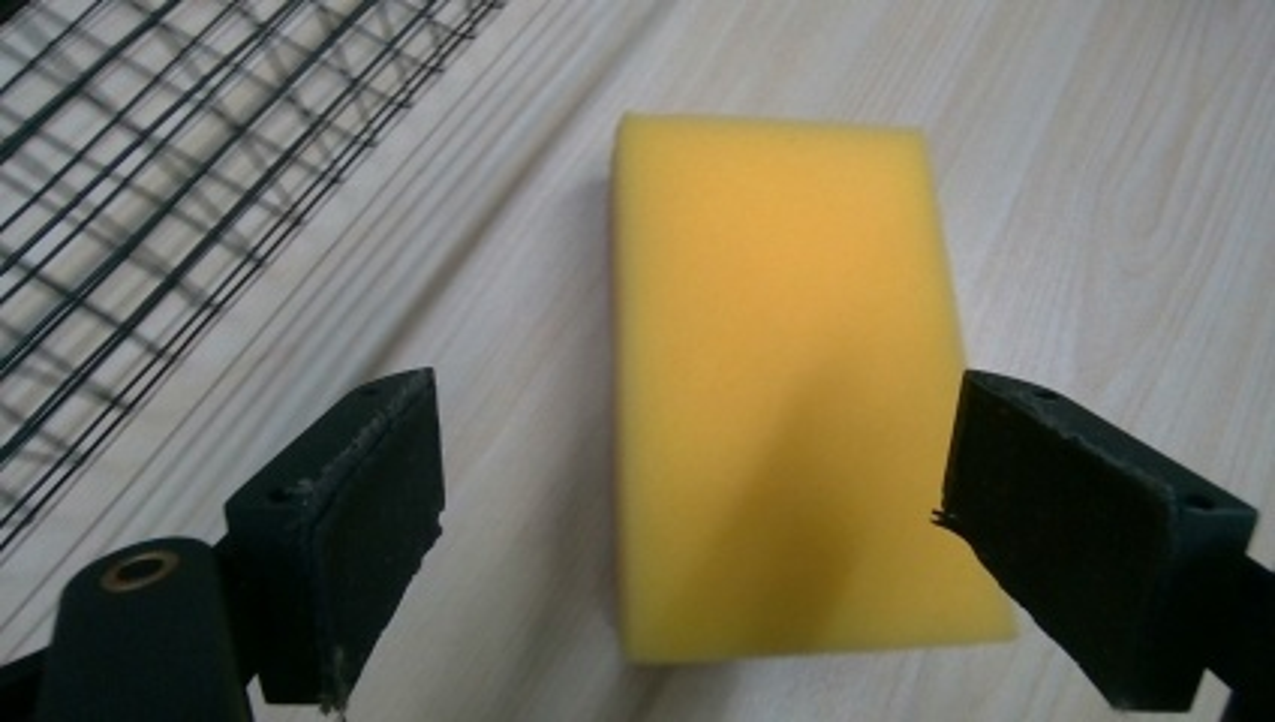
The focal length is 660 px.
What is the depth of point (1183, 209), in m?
0.187
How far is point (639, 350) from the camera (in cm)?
12.8
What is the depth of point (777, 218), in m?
0.139
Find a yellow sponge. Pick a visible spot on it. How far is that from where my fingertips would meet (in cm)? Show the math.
Where the fingertips would meet: pixel (693, 404), depth ≈ 11.4 cm
Yellow sponge: pixel (789, 338), depth ≈ 13.2 cm
Ahead = object depth - fingertip depth = 13.2 - 11.4 = 1.8 cm
Right of the fingertips ≈ 2.1 cm
Down from the fingertips ≈ -1.2 cm
Straight-line distance = sqrt(ahead^2 + right^2 + down^2) = sqrt(1.8^2 + 2.1^2 + (-1.2)^2) = 3.0 cm
